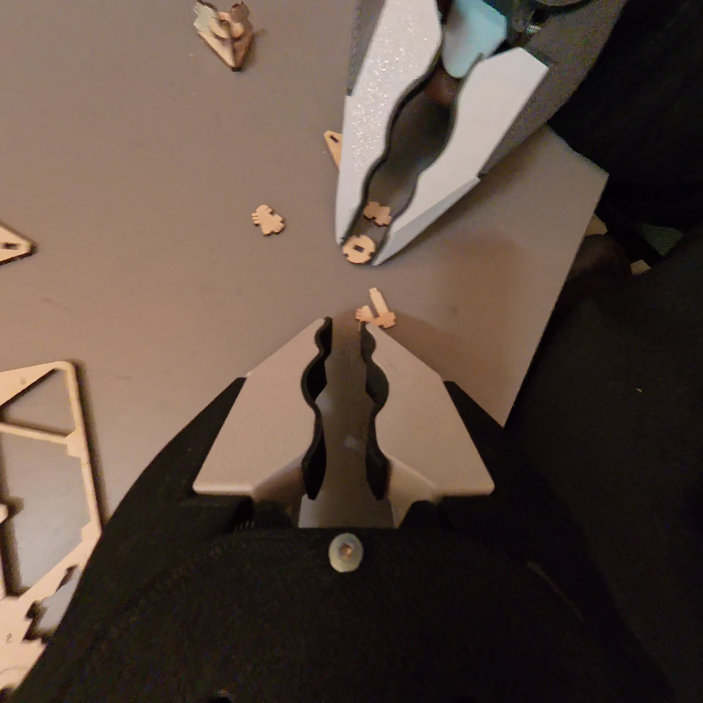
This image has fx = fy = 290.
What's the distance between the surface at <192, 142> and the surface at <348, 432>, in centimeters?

Approximately 18.0 cm.

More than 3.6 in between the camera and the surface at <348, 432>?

Yes.

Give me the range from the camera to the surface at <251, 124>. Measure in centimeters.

Approximately 17.2 cm.

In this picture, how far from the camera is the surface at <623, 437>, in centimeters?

Approximately 16.2 cm.

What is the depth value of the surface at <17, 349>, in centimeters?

Approximately 12.9 cm.

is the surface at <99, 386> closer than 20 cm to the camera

Yes.

